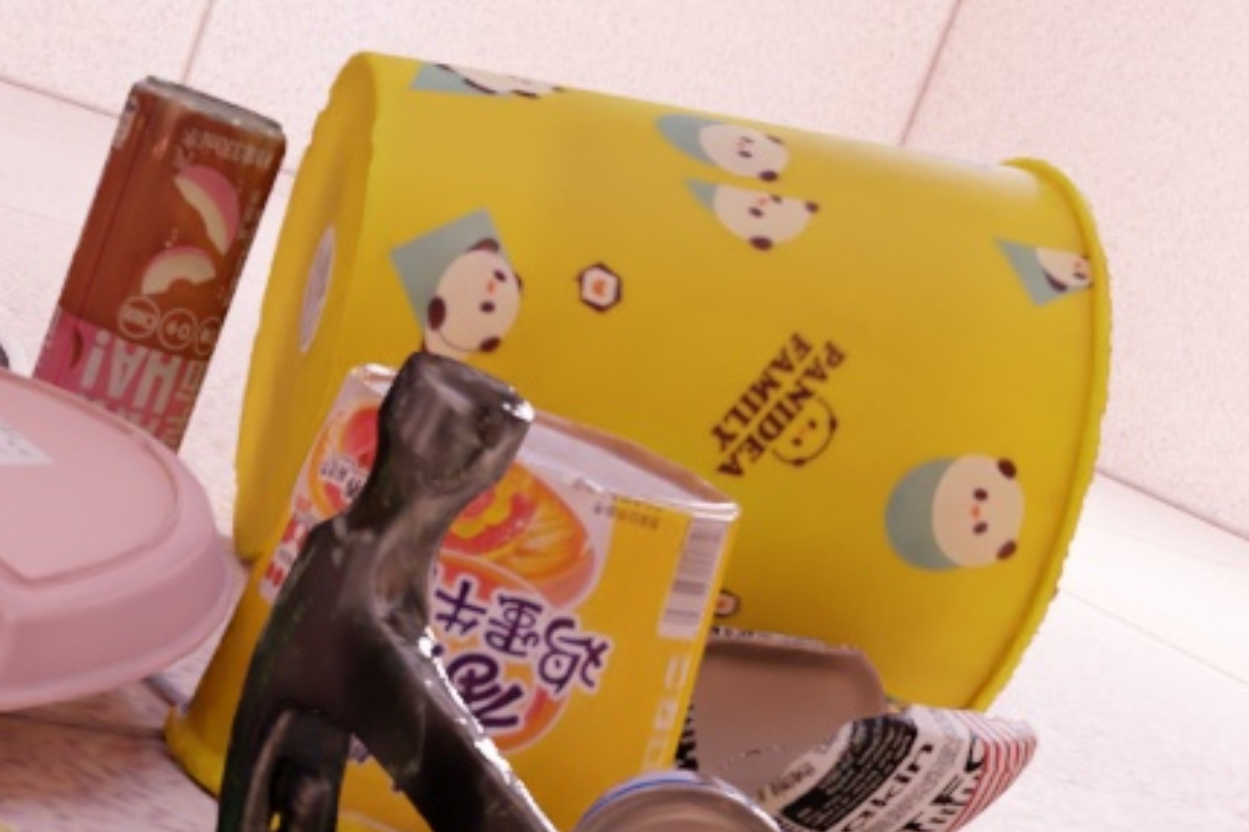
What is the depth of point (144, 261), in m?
0.894
